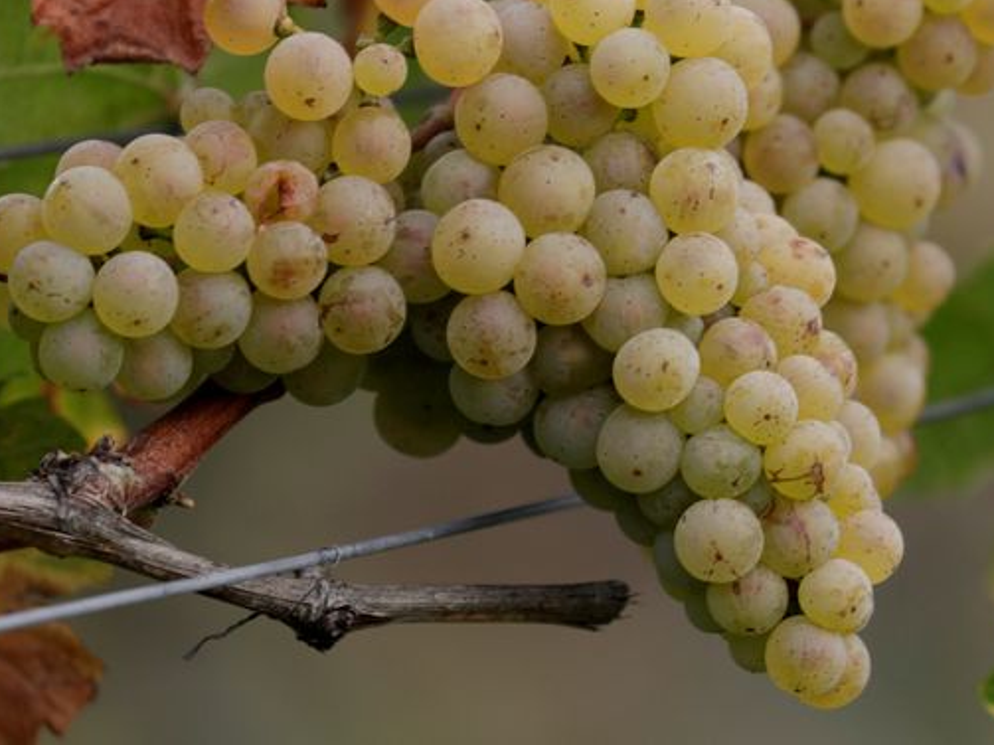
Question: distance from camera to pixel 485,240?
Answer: 15.4 inches

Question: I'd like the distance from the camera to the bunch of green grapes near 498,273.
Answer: 15.5 inches

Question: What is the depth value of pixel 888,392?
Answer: 18.2 inches

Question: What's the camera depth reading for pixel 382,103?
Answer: 16.0 inches

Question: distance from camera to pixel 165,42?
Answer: 17.2 inches

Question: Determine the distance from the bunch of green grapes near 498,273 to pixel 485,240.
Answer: 0.2 inches

